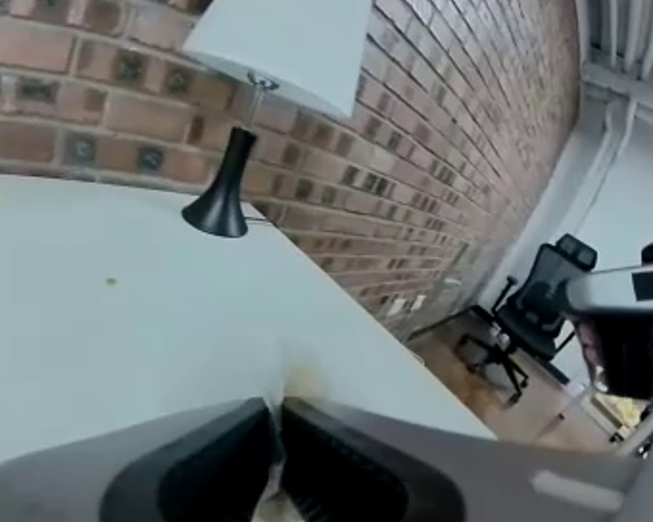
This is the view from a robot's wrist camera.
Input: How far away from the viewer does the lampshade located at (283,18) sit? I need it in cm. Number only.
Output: 22.2
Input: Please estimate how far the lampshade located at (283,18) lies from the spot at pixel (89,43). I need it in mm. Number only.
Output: 248
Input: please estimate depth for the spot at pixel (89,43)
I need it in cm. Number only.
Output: 22.7
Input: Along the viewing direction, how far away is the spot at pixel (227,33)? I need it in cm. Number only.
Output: 21.6
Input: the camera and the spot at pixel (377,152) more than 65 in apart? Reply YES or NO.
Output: NO
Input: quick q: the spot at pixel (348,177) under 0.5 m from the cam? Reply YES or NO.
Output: NO
